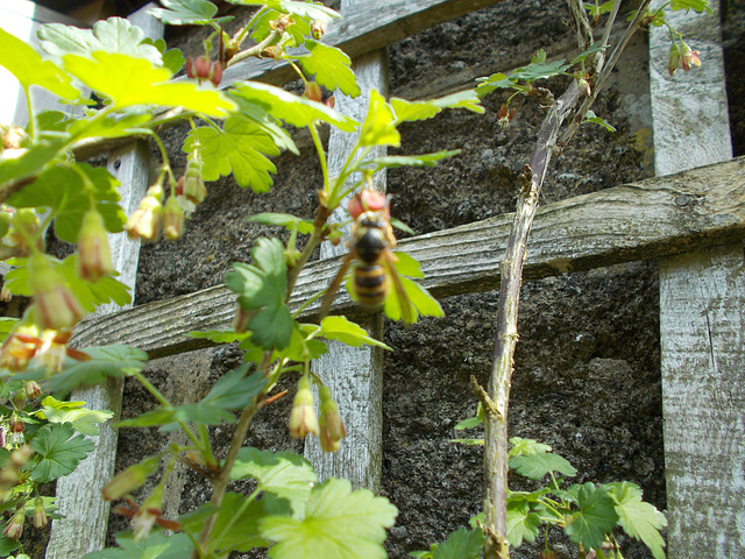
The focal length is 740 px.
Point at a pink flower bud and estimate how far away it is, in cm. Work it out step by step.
Pixel: (51, 296)
Endpoints: (34, 255), (66, 327)
Size in pixels = √((66 - 34)² + (327 - 255)²) = 79 px
Actual size ≈ 1.2 cm
Distance from the camera = focal length × actual size / size in pixels = 740 × 1.2 / 79 = 11.2 cm
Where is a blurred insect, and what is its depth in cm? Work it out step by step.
Pixel: (370, 255)
Endpoints: (369, 190), (371, 306)
Size in pixels = √((371 - 369)² + (306 - 190)²) = 116 px
Actual size ≈ 2.1 cm
Distance from the camera = focal length × actual size / size in pixels = 740 × 2.1 / 116 = 13.4 cm
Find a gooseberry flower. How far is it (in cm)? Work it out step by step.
Pixel: (93, 248)
Endpoints: (92, 210), (94, 281)
Size in pixels = √((94 - 92)² + (281 - 210)²) = 71 px
Actual size ≈ 1.1 cm
Distance from the camera = focal length × actual size / size in pixels = 740 × 1.1 / 71 = 11.5 cm
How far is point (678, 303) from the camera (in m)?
0.20
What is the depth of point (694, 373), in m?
0.19
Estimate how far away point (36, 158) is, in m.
0.10
